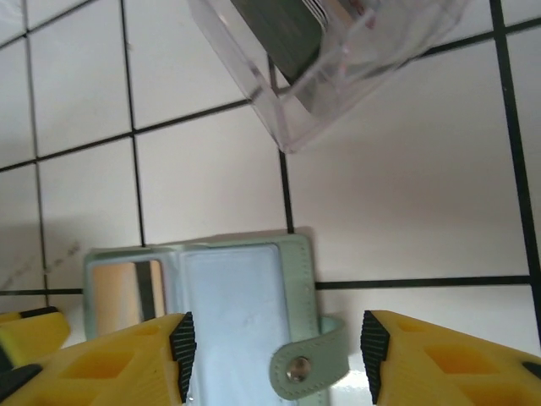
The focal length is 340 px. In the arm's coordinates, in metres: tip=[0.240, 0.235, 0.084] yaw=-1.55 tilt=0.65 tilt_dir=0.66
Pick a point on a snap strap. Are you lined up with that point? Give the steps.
Snap strap: at (308, 368)
Where the gripper would land if lowered straight down: (341, 283)
Error right in the picture ≈ -0.006 m
Error up in the picture ≈ -0.029 m
Picture right, in the arm's axes = (cos(yaw), sin(yaw)) = (cos(-1.55), sin(-1.55)) = (0.021, -1.000)
Picture up, in the arm's axes = (-sin(yaw), cos(yaw)) = (1.000, 0.021)
Move = error right × picture right + error up × picture up = -0.006 × (0.021, -1.000) + (-0.029) × (1.000, 0.021) = (-0.029, 0.005) m
Goal = tip + move = (0.240, 0.235) + (-0.029, 0.005) = (0.211, 0.240) m
Length of the move = √((-0.029)² + 0.005²) = 0.029 m
Lined up (within 0.02 m)? 0.029 ≥ 0.02, so no
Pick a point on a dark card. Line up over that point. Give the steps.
Dark card: at (280, 34)
Where the gripper would land if lowered straight down: (341, 283)
Error right in the picture ≈ -0.024 m
Error up in the picture ≈ 0.125 m
Picture right, in the arm's axes = (cos(yaw), sin(yaw)) = (cos(-1.55), sin(-1.55)) = (0.021, -1.000)
Picture up, in the arm's axes = (-sin(yaw), cos(yaw)) = (1.000, 0.021)
Move = error right × picture right + error up × picture up = -0.024 × (0.021, -1.000) + 0.125 × (1.000, 0.021) = (0.124, 0.027) m
Goal = tip + move = (0.240, 0.235) + (0.124, 0.027) = (0.364, 0.262) m
Length of the move = √(0.124² + 0.027²) = 0.127 m
Already lined up (within 0.02 m)? 0.127 ≥ 0.02, so no
